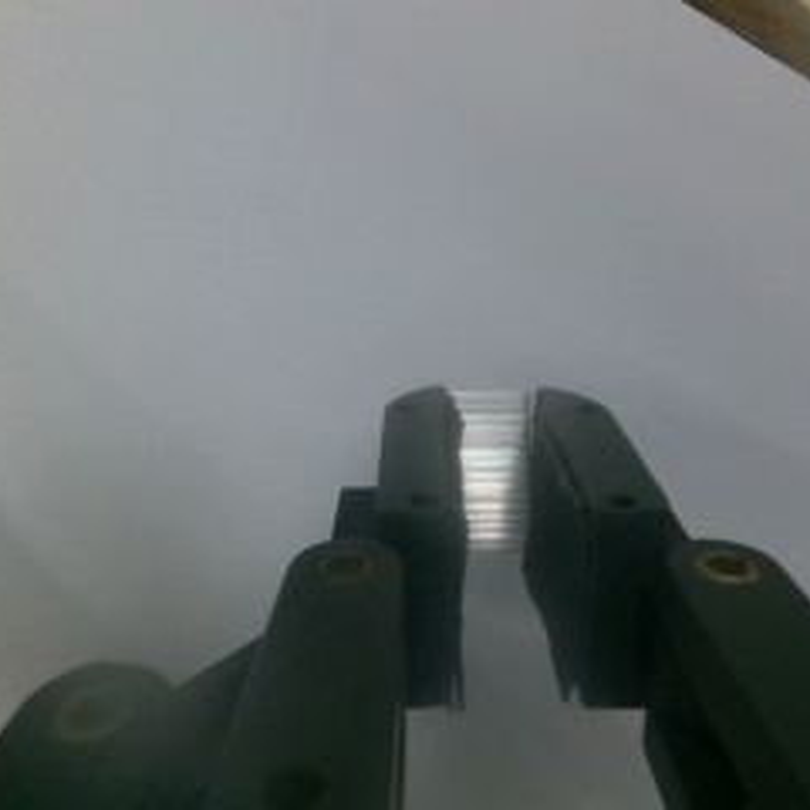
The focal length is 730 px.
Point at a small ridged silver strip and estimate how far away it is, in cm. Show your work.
Position in the image: (491, 410)
Opposite edges: (492, 393), (492, 548)
Apparent size = 548 - 393 = 155 px
Real size ≈ 2.2 cm
Distance from the camera = focal length × real size / apparent size = 730 × 2.2 / 155 = 10.4 cm
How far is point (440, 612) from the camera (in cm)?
7.6
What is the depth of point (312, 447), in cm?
12.9
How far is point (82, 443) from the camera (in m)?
0.129
